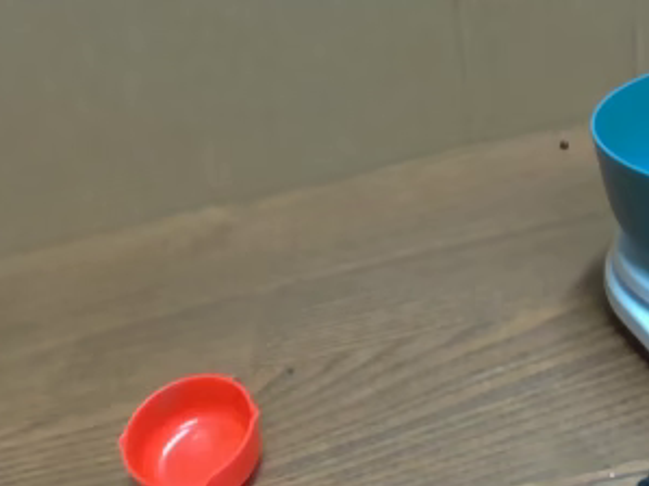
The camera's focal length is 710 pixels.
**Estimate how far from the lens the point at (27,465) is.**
approximately 37.0 cm

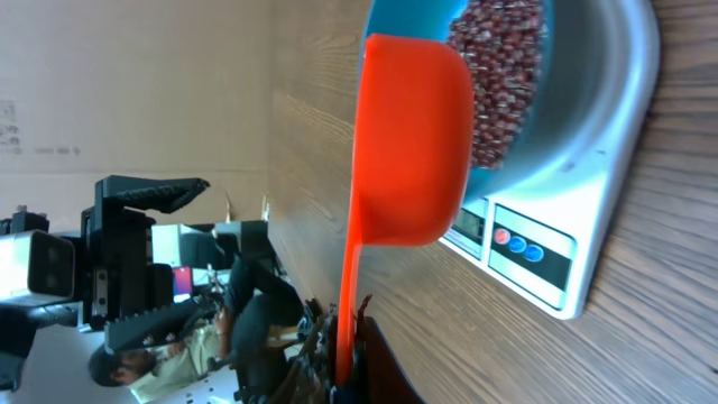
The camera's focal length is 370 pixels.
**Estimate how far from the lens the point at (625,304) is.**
approximately 21.6 cm

